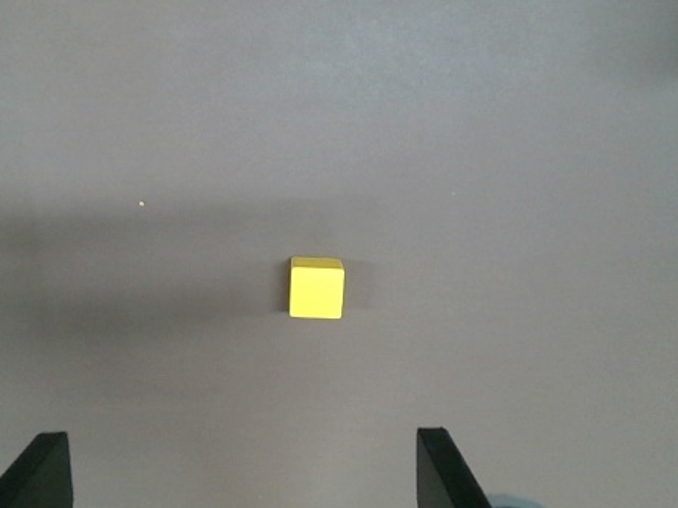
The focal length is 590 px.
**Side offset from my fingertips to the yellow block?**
4.7 cm right

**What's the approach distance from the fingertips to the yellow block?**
38.1 cm

